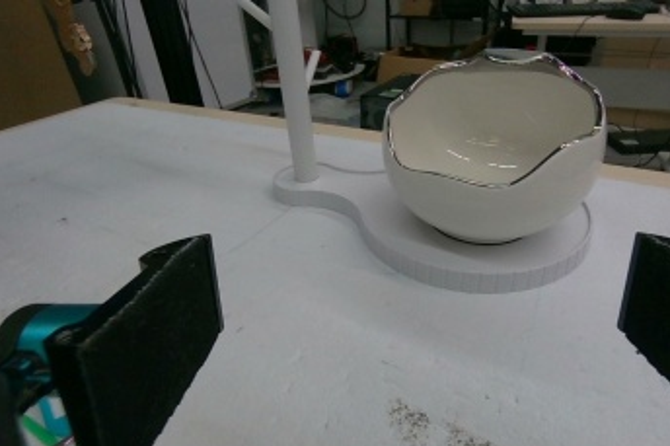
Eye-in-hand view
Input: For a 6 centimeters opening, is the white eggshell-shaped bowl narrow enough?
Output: No.
